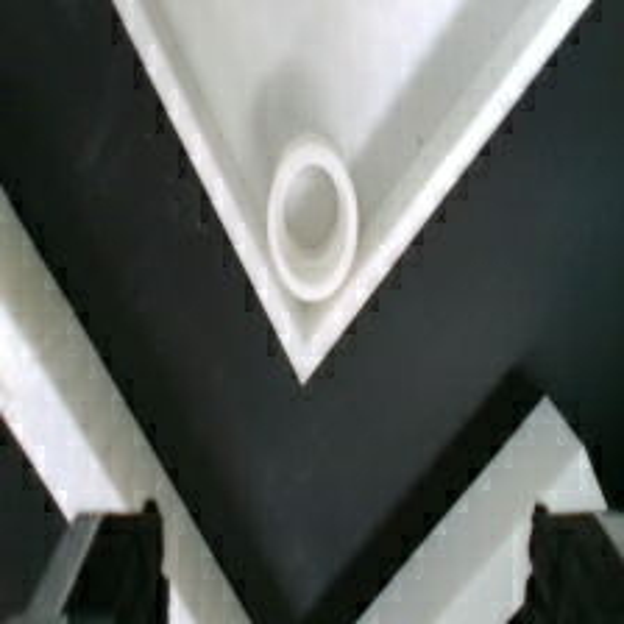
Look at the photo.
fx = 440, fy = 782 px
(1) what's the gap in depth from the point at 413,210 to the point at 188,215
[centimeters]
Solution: 2.6
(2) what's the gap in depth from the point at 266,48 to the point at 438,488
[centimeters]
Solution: 3.7
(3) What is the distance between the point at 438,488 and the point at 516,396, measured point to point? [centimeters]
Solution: 4.3
